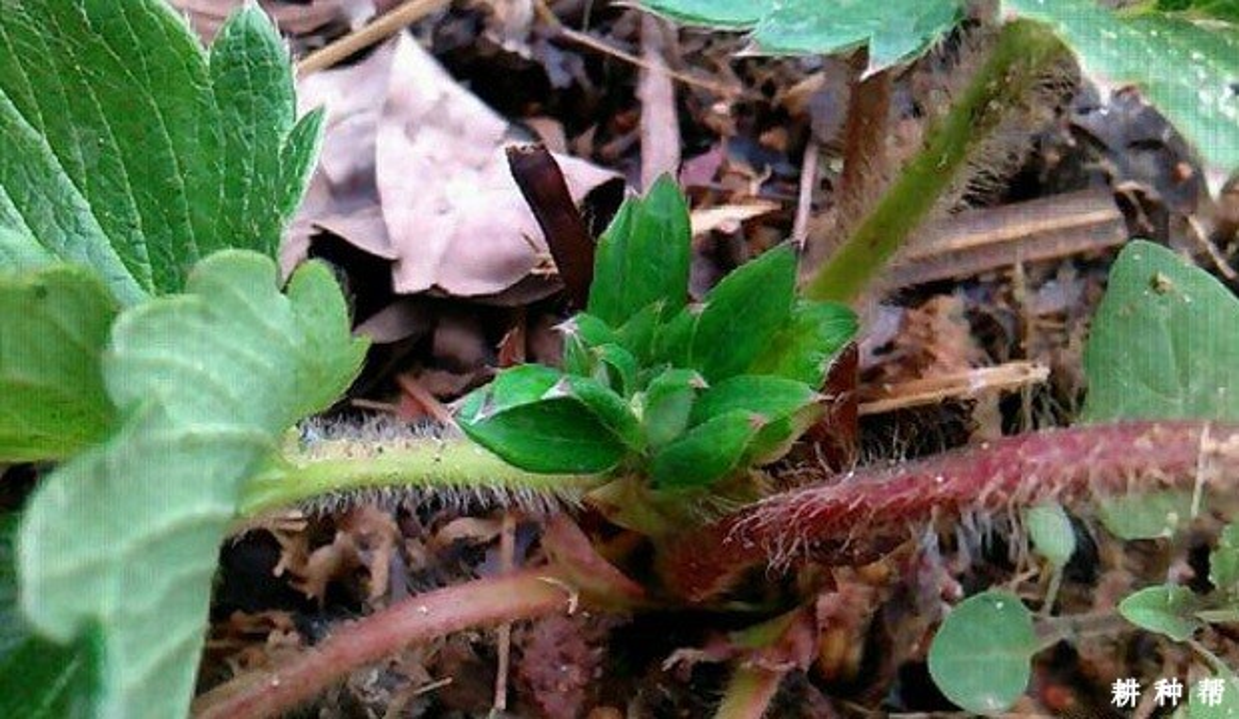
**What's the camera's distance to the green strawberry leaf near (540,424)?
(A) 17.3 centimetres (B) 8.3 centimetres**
A

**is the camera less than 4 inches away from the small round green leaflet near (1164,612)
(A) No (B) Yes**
A

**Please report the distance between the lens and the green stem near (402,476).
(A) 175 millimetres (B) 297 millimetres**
A

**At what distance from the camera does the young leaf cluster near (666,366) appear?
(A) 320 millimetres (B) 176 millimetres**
B

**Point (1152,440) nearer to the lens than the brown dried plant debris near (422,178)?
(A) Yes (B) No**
A

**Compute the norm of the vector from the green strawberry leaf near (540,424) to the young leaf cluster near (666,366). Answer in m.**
0.010 metres

